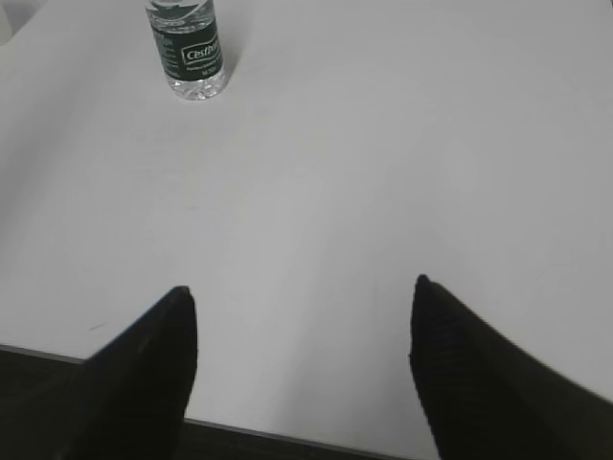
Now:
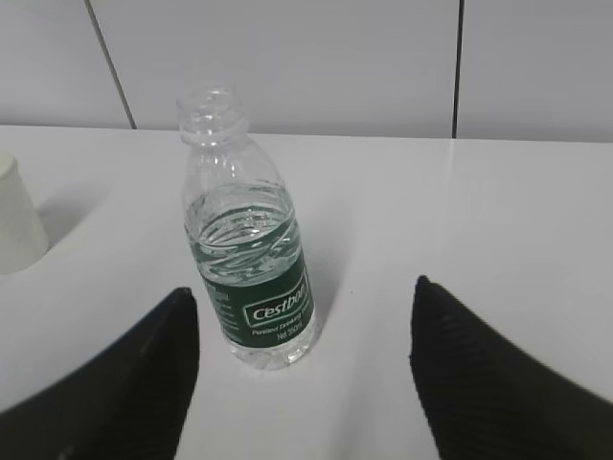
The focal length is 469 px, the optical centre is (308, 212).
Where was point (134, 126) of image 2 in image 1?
out of view
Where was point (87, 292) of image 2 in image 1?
[54, 60]
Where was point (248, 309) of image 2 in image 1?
[184, 50]
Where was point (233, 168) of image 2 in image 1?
out of view
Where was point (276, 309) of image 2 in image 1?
[201, 52]
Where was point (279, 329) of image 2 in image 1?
[203, 67]
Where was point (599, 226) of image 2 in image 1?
[403, 25]
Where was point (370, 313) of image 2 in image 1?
[259, 72]
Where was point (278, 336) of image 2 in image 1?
[202, 73]
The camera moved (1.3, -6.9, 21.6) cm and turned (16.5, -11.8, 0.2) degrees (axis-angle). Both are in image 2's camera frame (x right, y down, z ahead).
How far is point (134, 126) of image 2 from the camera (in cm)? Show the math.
Same point in image 1: out of view, so can't triangulate
Depth ≈ 65.0 cm
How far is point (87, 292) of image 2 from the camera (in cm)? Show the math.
Same point in image 1: (54, 60)
Lens distortion: small
Without the rotation = (54, 60) rotated by (-16.5, 11.8, -0.2) degrees = (176, 207)
Parallax in x = 176 − 87 = 89 px
Pixels from centre = 176 − 308 = -132 px
Depth = (focal length × move right − pixels from centre × move ahead) ÷ parallax = (469 × 1.3 − (-132) × 21.6) ÷ 89 = (609.7 − (-2851.2)) ÷ 89 = 3460.9 ÷ 89 = 38.9 cm
